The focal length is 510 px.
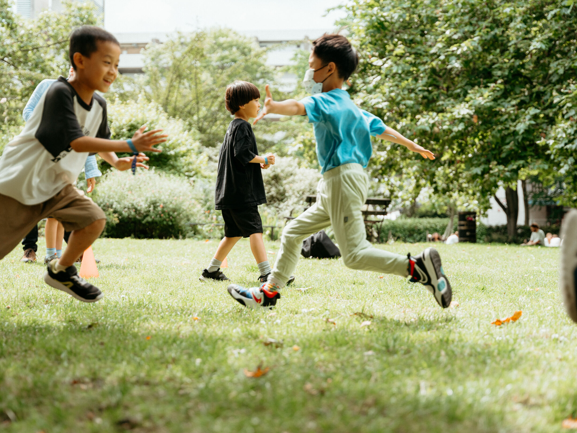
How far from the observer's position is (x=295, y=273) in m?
5.78

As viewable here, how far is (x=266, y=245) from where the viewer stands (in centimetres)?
1104

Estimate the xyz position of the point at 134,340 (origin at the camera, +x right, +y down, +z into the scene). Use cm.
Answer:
(-80, 65, 262)

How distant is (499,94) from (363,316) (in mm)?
10282

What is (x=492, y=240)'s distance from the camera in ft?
61.9

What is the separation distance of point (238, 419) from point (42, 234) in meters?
12.2

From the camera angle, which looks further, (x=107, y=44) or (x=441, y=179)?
(x=441, y=179)

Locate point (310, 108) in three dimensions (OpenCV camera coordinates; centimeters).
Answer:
(13, -65, 303)

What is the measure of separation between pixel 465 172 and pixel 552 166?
211 cm

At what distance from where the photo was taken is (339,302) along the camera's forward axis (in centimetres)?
387

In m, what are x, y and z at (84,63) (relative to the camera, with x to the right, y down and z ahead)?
(-1.13, -0.85, 2.79)

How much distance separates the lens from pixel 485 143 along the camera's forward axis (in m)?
13.3

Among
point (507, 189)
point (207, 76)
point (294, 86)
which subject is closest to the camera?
point (507, 189)

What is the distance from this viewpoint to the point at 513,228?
1793cm

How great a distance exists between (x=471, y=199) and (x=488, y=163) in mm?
6117

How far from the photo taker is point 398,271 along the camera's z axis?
3.21m

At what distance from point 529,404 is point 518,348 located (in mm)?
770

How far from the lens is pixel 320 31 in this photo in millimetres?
61519

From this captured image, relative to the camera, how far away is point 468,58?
12189 millimetres

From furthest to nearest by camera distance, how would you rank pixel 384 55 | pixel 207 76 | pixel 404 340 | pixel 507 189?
pixel 207 76 > pixel 507 189 > pixel 384 55 > pixel 404 340

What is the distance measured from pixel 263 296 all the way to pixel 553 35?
11109mm

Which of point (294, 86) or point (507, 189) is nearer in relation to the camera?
point (507, 189)

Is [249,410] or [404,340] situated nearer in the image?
[249,410]
